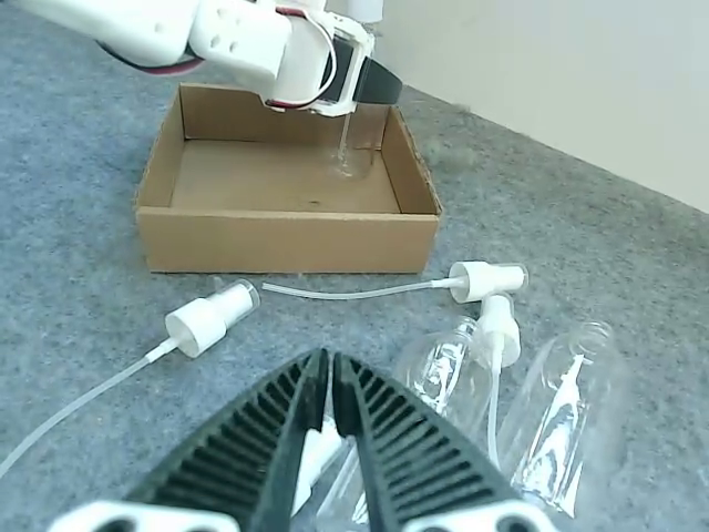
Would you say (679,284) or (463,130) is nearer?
(679,284)

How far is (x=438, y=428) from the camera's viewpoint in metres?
0.097

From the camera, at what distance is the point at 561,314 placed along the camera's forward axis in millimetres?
284

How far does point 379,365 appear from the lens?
241 mm

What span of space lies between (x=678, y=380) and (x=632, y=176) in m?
0.207

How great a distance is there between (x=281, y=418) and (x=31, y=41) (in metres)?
0.522

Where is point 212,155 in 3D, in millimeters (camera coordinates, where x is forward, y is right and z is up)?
(353, -109, 78)

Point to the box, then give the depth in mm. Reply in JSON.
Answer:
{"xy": [289, 237], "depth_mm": 256}

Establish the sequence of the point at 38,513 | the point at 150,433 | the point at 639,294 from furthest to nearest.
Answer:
1. the point at 639,294
2. the point at 150,433
3. the point at 38,513

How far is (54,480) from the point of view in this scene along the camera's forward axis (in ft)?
0.600

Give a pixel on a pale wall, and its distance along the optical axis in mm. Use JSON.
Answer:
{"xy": [576, 78], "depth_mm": 401}

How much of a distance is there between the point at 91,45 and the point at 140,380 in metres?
0.392

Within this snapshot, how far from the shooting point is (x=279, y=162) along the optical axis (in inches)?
14.13

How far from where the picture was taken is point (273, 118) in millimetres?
363

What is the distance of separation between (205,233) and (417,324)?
0.117 m

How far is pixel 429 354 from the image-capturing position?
251mm

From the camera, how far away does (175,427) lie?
0.205 metres

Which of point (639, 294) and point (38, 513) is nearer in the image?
point (38, 513)

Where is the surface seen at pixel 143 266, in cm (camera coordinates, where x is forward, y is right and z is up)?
(26.9, -12.0, 0.0)
